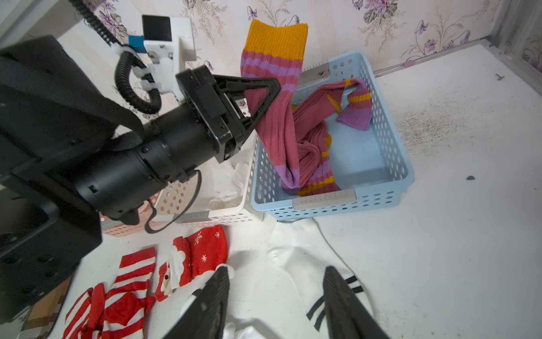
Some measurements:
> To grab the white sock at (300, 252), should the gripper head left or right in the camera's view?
Right.
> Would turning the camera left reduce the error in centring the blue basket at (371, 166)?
No.
